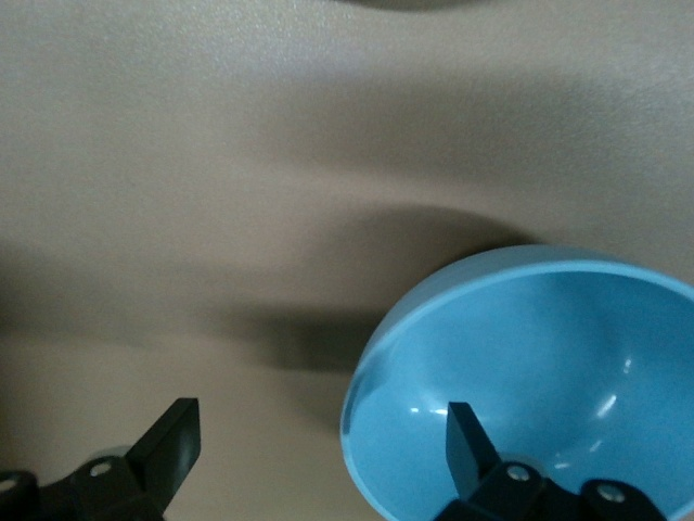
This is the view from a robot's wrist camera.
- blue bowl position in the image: <564, 347>
